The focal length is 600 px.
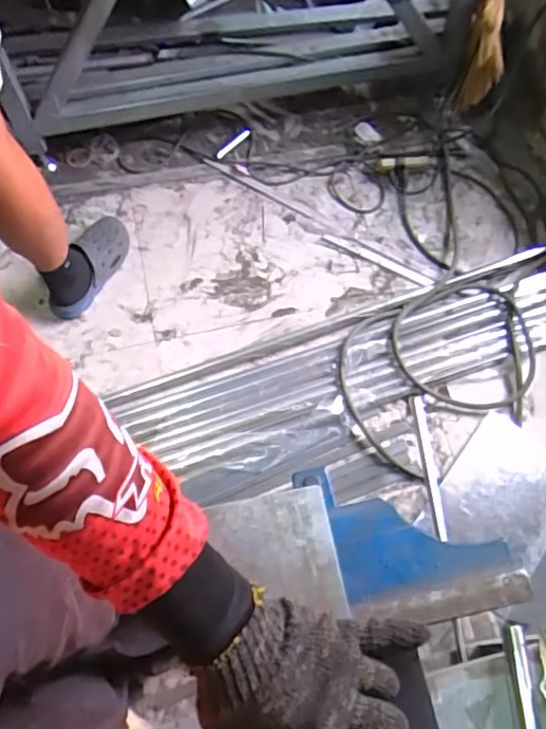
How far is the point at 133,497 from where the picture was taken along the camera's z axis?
13.42 inches

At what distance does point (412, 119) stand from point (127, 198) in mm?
829

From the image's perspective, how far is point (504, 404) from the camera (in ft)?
4.372

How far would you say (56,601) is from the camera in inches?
25.15

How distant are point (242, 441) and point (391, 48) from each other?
3.677 feet

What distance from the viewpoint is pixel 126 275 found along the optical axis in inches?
60.69

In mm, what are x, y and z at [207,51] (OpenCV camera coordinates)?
(-173, -831, 1614)

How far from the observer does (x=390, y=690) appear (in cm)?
41.1

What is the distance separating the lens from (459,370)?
53.82 inches

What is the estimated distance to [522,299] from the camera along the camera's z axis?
4.665ft

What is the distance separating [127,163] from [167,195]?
0.594 feet

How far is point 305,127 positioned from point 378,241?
0.440 metres

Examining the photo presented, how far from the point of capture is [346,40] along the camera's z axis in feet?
5.496

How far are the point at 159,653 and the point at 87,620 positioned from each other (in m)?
0.394

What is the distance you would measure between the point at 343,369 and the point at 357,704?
3.317ft

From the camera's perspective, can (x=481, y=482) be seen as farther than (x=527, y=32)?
No

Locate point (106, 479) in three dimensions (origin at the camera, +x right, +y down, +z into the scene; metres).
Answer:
(-0.091, 0.063, 0.329)

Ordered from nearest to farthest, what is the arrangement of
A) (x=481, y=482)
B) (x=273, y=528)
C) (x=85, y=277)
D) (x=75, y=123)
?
(x=273, y=528) < (x=481, y=482) < (x=85, y=277) < (x=75, y=123)

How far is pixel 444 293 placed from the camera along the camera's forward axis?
4.739ft

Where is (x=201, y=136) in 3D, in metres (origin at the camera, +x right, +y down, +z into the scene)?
(-0.203, -0.646, 1.722)

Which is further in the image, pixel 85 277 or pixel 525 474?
pixel 85 277

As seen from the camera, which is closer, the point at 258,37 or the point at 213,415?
the point at 213,415

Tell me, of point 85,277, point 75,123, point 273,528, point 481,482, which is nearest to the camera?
point 273,528
